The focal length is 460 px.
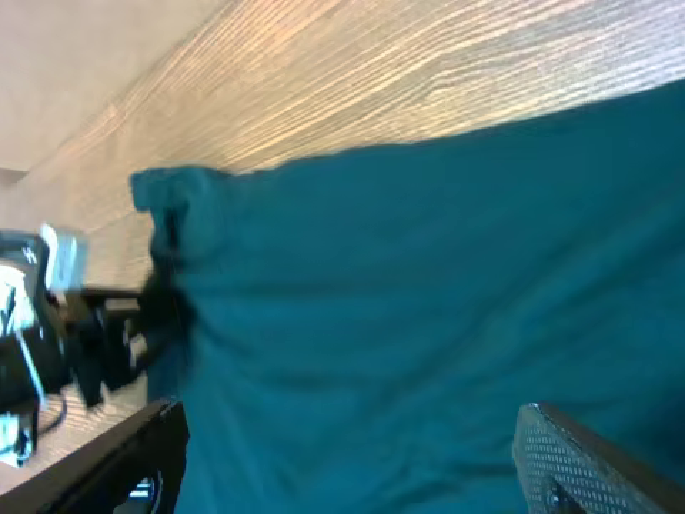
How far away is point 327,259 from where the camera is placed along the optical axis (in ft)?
1.01

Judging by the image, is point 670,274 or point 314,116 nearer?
point 670,274

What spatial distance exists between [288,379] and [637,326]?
21.5 centimetres

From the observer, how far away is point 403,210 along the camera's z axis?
27.4cm

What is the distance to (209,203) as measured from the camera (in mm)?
399

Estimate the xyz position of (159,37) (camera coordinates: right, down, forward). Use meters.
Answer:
(-0.193, -0.231, 0.486)

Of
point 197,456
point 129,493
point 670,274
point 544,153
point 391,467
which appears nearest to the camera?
point 129,493

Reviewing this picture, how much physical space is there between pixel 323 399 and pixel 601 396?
16.6 cm

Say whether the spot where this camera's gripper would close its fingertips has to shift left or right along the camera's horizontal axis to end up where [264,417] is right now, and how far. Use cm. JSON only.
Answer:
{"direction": "left", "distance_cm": 5.8}

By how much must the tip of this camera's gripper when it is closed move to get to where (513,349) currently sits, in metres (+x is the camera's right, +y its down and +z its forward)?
(0.081, 0.010, 0.128)

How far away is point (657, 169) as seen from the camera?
0.19 meters

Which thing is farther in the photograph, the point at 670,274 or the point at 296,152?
the point at 296,152

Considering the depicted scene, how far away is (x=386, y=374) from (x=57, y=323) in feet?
0.78

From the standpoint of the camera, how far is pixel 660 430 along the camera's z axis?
18.0cm

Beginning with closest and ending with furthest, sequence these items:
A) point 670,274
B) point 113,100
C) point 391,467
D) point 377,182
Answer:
point 670,274, point 391,467, point 377,182, point 113,100

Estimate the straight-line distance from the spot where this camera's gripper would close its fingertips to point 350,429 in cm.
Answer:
20.2

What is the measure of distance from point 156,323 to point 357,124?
0.780 feet

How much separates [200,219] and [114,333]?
4.57 inches

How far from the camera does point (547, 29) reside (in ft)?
0.74

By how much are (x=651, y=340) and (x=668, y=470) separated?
0.05 metres

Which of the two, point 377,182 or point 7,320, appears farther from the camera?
point 7,320

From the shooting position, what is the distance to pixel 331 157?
316 millimetres

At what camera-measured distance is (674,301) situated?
181mm

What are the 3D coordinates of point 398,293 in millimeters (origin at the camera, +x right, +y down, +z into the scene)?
(33, 21, 271)

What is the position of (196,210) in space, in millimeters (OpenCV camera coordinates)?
(-129, -41, 410)

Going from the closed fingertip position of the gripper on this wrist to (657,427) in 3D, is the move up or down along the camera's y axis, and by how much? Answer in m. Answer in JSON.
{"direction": "down", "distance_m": 0.033}

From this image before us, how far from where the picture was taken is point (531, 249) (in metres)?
0.22
